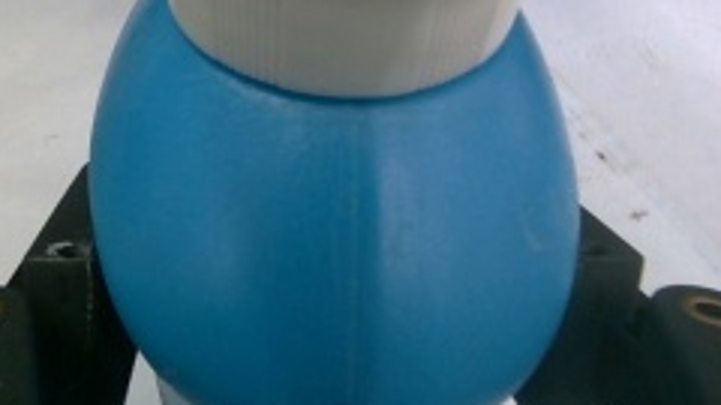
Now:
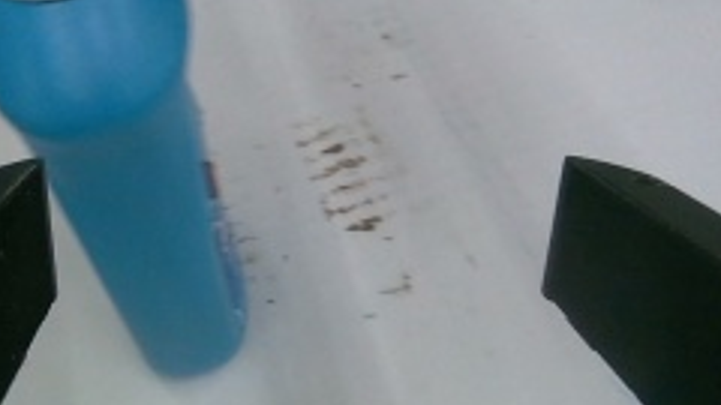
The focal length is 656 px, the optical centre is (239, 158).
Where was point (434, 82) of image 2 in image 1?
[687, 224]
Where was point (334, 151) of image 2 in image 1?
hidden
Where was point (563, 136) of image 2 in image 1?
out of view
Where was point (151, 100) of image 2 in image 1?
moved
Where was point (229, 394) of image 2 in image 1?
out of view
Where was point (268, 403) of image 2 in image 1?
out of view
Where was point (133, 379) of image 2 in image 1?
out of view
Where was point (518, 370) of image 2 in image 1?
out of view
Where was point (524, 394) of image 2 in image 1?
out of view
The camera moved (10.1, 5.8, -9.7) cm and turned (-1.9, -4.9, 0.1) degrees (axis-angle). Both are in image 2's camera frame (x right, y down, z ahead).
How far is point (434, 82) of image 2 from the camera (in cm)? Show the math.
In image 1: (687, 224)
Lens distortion: small
Without the rotation = (687, 224) rotated by (1.9, 4.9, -0.1) degrees = (773, 205)
Shift in x = 773 - 434 = 339 px
Pixels from centre = 773 - 239 = 534 px
Depth = (focal length * move right - pixels from centre * move ahead) / shift = (656 * 10.1 - 534 * (-9.7)) / 339 = (6625.6 - (-5179.8)) / 339 = 11805.4 / 339 = 34.8 cm
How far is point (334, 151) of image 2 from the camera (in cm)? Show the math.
In image 1: hidden, so can't triangulate
Estimated depth ~ 32.1 cm
